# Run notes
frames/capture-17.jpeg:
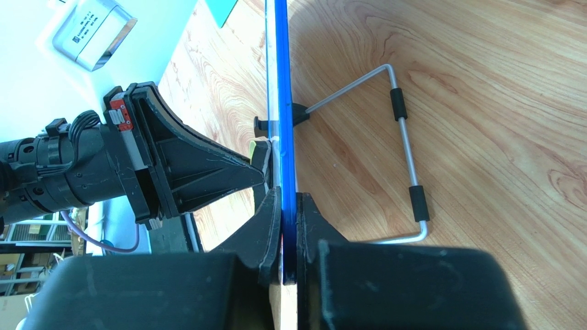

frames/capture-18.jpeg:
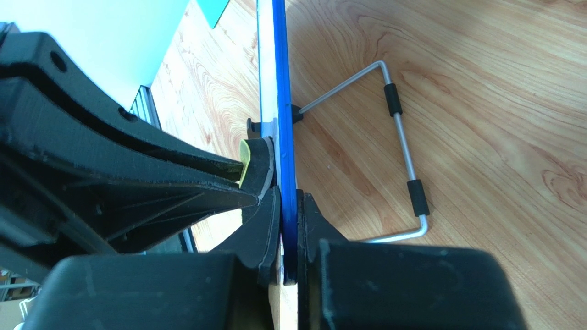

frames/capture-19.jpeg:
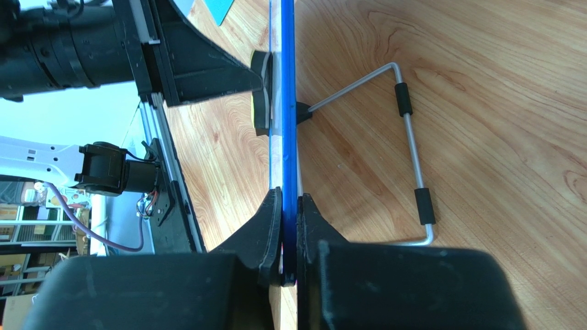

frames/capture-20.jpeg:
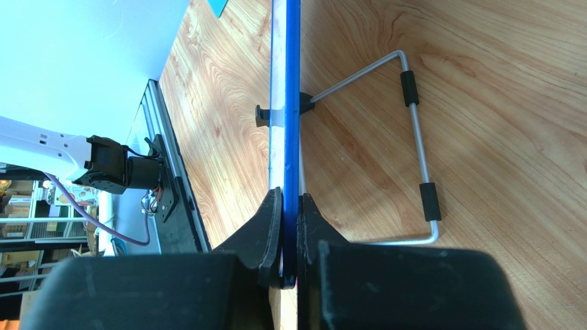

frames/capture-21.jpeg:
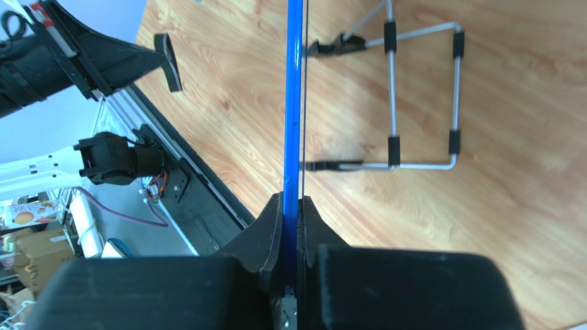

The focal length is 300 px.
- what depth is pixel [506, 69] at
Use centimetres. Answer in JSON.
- {"value_cm": 28.5}
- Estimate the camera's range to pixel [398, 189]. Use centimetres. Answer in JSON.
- {"value_cm": 35.1}
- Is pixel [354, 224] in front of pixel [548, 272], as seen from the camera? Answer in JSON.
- {"value": false}
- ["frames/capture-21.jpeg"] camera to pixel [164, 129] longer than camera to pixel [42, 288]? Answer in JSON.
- {"value": false}
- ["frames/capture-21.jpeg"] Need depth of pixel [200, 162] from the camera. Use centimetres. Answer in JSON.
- {"value_cm": 56.6}
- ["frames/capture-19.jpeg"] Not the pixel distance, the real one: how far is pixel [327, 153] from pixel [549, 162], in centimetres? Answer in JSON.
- {"value_cm": 16.9}
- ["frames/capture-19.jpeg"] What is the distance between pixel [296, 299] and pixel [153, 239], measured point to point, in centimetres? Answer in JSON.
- {"value_cm": 39.0}
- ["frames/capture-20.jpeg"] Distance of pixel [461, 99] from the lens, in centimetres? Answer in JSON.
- {"value_cm": 20.3}
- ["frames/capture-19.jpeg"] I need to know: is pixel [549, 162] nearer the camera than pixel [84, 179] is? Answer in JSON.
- {"value": true}
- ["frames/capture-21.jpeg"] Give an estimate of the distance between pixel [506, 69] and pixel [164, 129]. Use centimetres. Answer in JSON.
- {"value_cm": 58.8}
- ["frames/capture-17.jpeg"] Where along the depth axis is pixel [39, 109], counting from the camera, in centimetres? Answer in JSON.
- {"value_cm": 71.1}
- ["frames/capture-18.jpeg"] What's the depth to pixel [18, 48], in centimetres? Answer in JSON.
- {"value_cm": 9.9}
